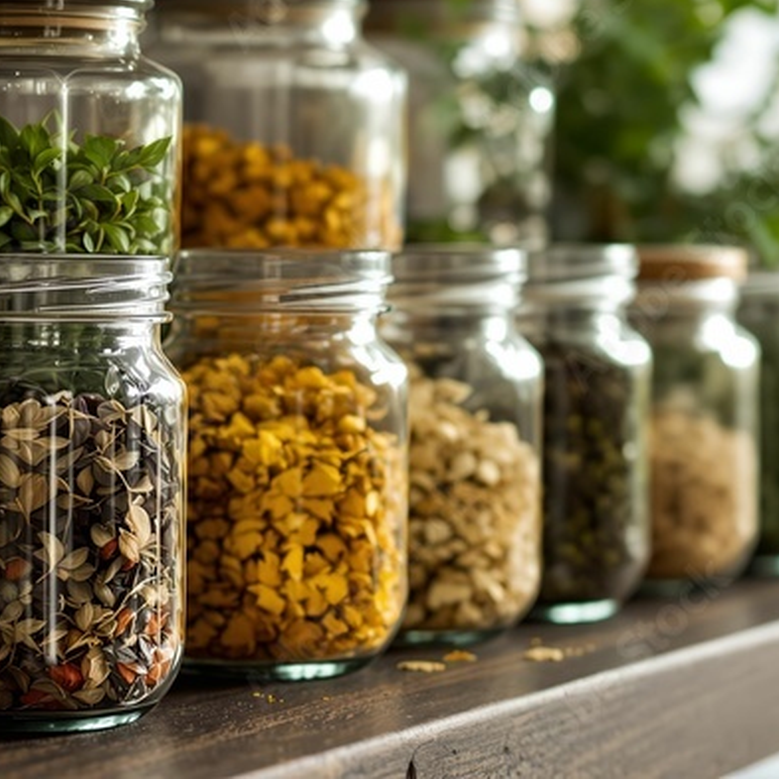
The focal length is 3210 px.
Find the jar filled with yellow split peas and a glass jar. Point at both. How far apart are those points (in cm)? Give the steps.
Jar filled with yellow split peas: at (290, 460), depth ≈ 97.1 cm
Glass jar: at (56, 488), depth ≈ 89.8 cm
Difference across the image ≈ 6.2 cm
Depth difference = 97.1 − 89.8 = 7.3 cm
Total distance = √(difference across the image² + depth difference²) = √(6.2² + 7.3²) = 9.6 cm
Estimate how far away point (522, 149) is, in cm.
121.0
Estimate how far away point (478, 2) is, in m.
1.192
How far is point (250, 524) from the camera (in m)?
0.969
